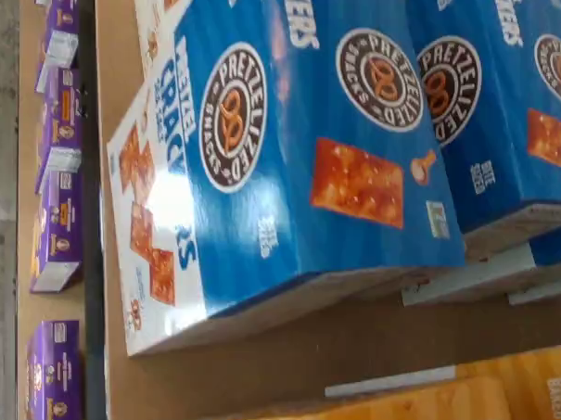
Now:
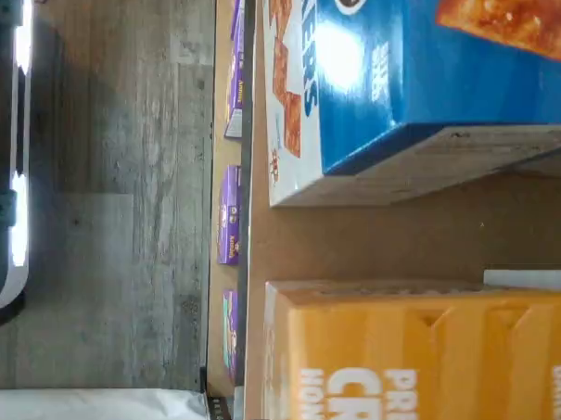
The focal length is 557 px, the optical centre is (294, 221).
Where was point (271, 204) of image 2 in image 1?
[129, 354]
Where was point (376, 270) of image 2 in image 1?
[234, 404]
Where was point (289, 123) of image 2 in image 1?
[158, 275]
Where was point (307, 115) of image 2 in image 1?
[183, 268]
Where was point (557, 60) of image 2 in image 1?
[388, 225]
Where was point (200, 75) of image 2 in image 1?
[0, 230]
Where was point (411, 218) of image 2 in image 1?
[259, 350]
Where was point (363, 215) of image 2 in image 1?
[217, 353]
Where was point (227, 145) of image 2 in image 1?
[36, 300]
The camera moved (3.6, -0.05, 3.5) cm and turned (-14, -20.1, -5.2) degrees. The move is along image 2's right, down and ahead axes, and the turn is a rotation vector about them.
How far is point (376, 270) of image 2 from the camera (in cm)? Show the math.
Match in image 1: (234, 404)
Lens distortion: small
Corrected for the turn = (234, 404) rotated by (14, 20.1, 5.2) degrees = (421, 266)
Disparity in x = 421 - 376 = 45 px
Pixels from centre = 421 - 294 = 127 px
Depth = (focal length · move right - pixels from centre · move ahead) / disparity = (557 · 3.6 - 127 · 3.5) / 45 = (2005.2 - 444.5) / 45 = 1560.7 / 45 = 34.7 cm
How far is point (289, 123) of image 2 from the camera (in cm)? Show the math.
Match in image 1: (158, 275)
Lens distortion: small
Corrected for the turn = (158, 275) rotated by (14, 20.1, 5.2) degrees = (359, 134)
Disparity in x = 359 - 289 = 70 px
Pixels from centre = 359 - 294 = 65 px
Depth = (focal length · move right - pixels from centre · move ahead) / disparity = (557 · 3.6 - 65 · 3.5) / 70 = (2005.2 - 227.5) / 70 = 1777.7 / 70 = 25.4 cm
